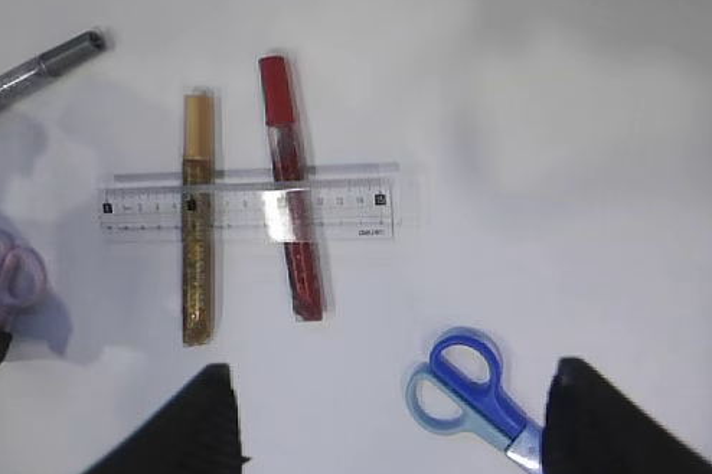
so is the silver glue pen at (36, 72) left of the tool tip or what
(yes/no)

Yes

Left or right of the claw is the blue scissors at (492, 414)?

Right

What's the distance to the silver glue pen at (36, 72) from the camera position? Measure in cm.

38.1 cm

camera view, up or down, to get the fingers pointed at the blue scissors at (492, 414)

Down

